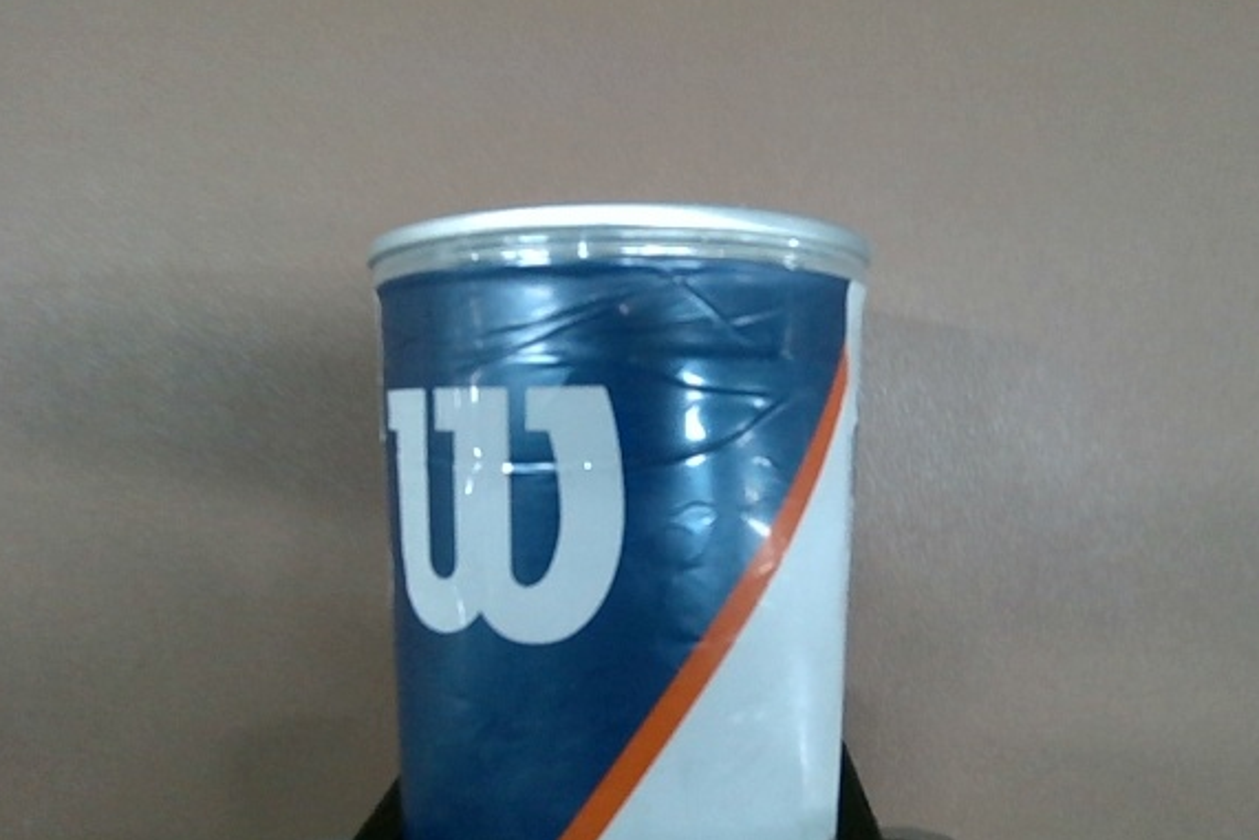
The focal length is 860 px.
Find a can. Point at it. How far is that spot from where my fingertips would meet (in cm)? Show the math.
Where the fingertips would meet: at (632, 779), depth: about 16.4 cm
Can: at (622, 378), depth: about 9.2 cm
Forward = object depth - fingertip depth = 9.2 - 16.4 = -7.2 cm
Right of the fingertips: about 0.4 cm
Down from the fingertips: about -6.9 cm
Total distance = sqrt(forward^2 + right^2 + down^2) = sqrt((-7.2)^2 + 0.4^2 + (-6.9)^2) = 10.0 cm
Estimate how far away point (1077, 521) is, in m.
0.181
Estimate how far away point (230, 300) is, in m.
0.174
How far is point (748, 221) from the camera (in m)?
0.095
